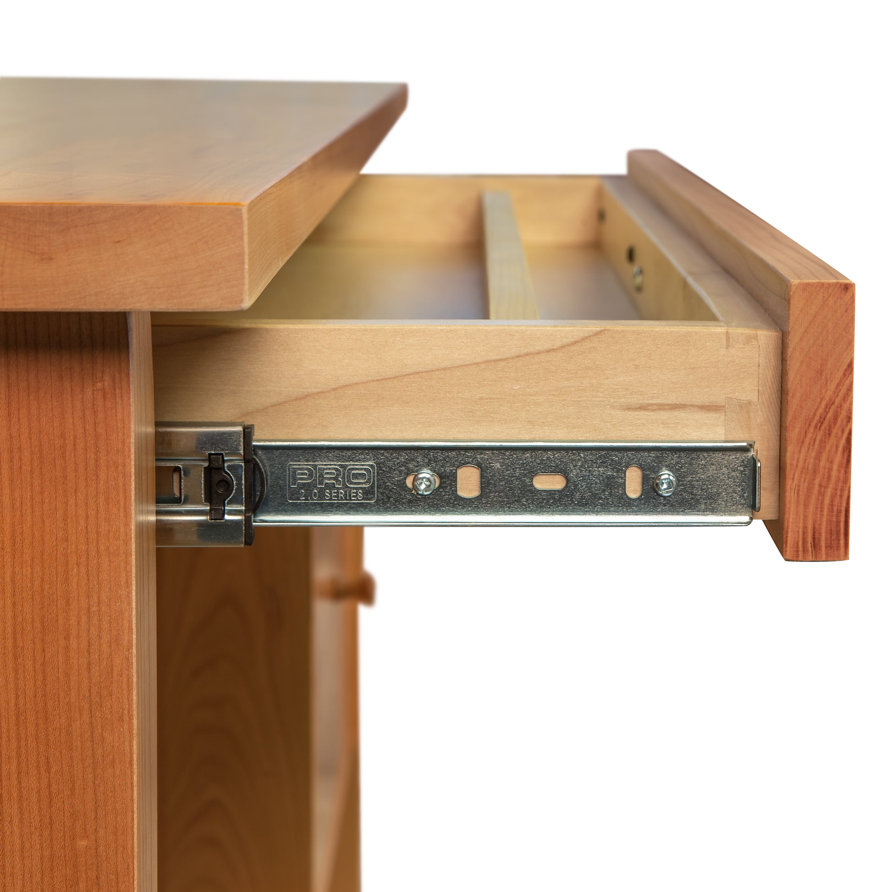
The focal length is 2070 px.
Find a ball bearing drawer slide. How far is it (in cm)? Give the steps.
Position in the image: (441, 482)
Edge pixels: (160, 482), (757, 482)
Size in the image = 757 − 160 = 597 px
Physical size ≈ 22.0 cm
Depth = focal length × physical size / size in the image = 2070 × 22.0 / 597 = 76.3 cm
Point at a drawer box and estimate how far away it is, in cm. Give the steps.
Position in the image: (465, 363)
Edge pixels: (152, 327), (777, 327)
Size in the image = 777 − 152 = 625 px
Physical size ≈ 23.0 cm
Depth = focal length × physical size / size in the image = 2070 × 23.0 / 625 = 76.2 cm
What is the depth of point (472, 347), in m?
0.758
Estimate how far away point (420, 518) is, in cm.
76.4
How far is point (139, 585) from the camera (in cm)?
72.0
